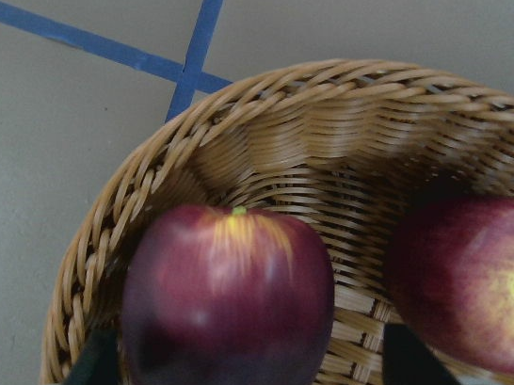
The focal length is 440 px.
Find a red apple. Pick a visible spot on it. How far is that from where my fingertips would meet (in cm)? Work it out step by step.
Where the fingertips would meet: pixel (246, 336), depth ≈ 16.0 cm
Red apple: pixel (228, 296), depth ≈ 14.0 cm
Forward = object depth - fingertip depth = 14.0 - 16.0 = -2.0 cm
Right of the fingertips ≈ -0.7 cm
Down from the fingertips ≈ -2.0 cm
Total distance = √(forward² + right² + down²) = √((-2.0)² + (-0.7)² + (-2.0)²) = 2.9 cm
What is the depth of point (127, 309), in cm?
15.6
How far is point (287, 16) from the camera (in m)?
0.229
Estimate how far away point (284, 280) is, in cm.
14.4
